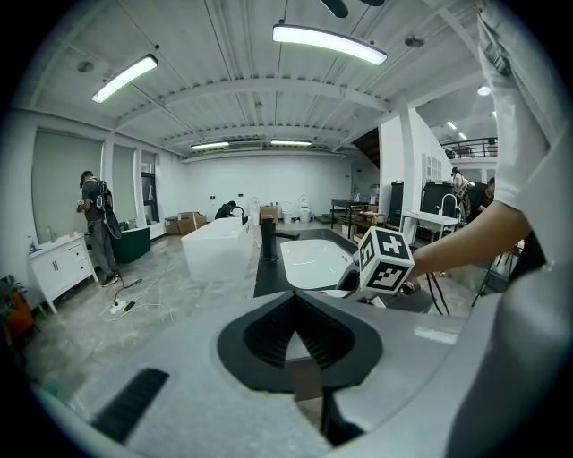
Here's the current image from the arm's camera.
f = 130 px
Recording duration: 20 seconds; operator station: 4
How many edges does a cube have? Twelve edges
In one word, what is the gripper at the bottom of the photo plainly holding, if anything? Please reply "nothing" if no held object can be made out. Nothing
So how far away from us is the white bathtub at (215,247) in this picture (meters)? 1.49 meters.
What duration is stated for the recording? The stated duration of the recording is 20 seconds.
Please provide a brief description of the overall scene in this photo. The photo shows a spacious indoor room with white walls, a grey floor and bright ceiling lights, seen through a wide-angle lens. Several people are present, including one standing at the left beside a white cabinet, and an arm reaches in from the right near a cube bearing black-and-white markers. Sink-like and bathtub-like white fixtures are visible in the middle of the room.
